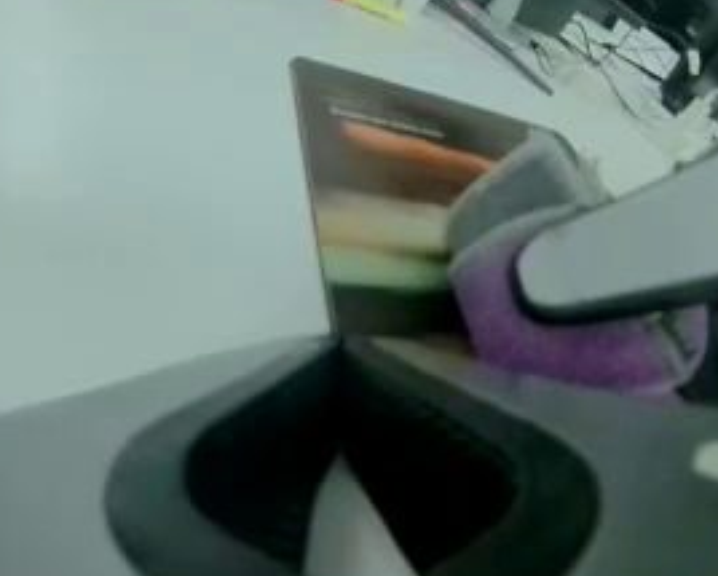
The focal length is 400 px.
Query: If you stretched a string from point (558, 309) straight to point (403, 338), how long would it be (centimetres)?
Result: Approx. 5.1 centimetres
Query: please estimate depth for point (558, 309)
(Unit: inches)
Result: Approx. 4.1 inches
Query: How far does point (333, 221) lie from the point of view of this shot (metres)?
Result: Approx. 0.150 metres
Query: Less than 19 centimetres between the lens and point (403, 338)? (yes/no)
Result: Yes
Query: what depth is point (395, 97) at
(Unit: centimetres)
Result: Approx. 21.6 centimetres
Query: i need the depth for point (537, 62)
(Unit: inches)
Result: Approx. 16.2 inches
